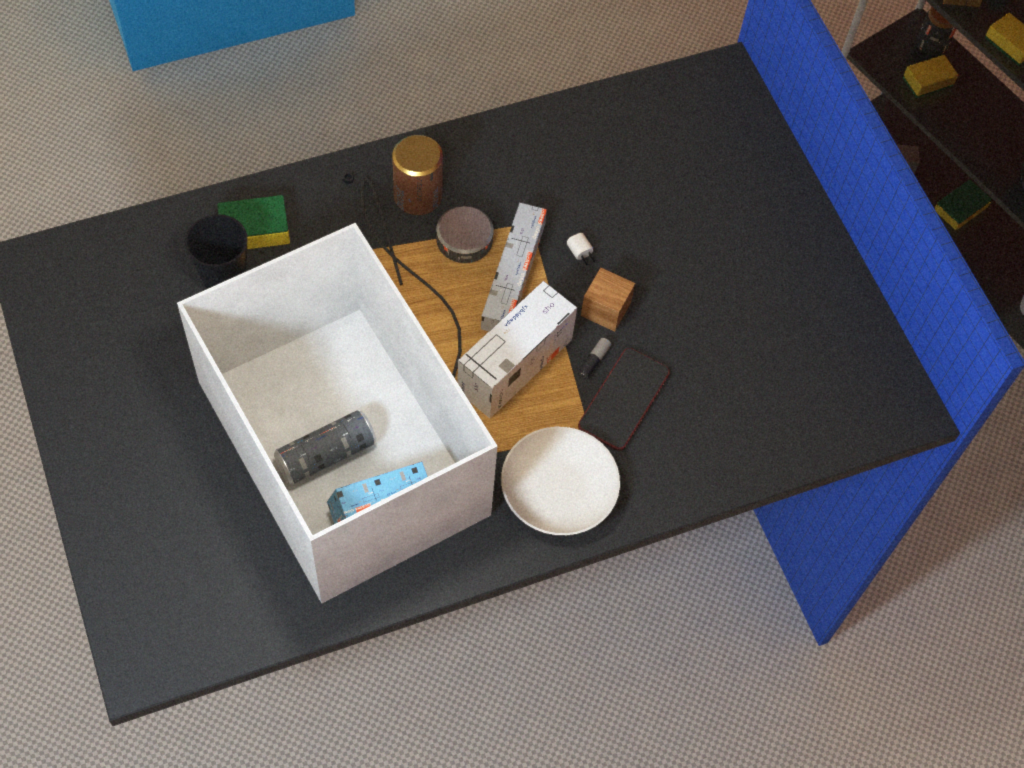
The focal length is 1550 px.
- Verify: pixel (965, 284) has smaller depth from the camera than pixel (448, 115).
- yes
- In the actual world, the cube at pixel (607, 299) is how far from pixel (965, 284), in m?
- 0.5 m
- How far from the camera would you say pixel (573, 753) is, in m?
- 2.9 m
